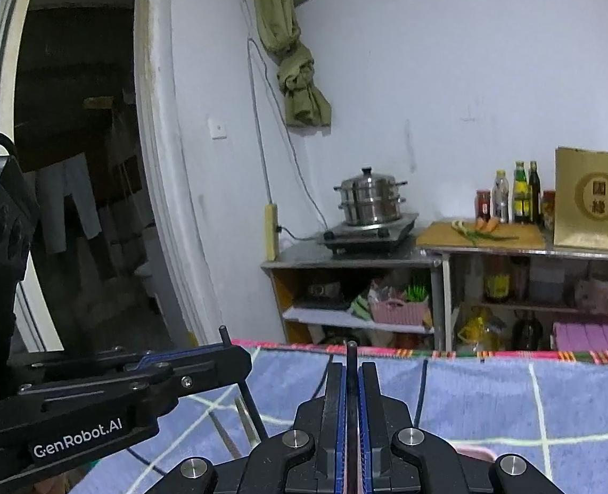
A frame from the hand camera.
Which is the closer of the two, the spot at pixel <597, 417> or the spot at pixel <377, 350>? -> the spot at pixel <597, 417>
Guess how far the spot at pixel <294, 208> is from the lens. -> about 5.2 ft
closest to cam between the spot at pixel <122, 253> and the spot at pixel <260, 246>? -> the spot at pixel <260, 246>
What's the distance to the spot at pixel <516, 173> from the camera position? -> about 3.8 ft
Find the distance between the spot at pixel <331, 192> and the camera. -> about 5.6 ft
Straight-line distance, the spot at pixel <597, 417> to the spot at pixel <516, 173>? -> about 3.8 ft
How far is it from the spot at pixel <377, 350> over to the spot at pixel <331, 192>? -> about 4.1 ft
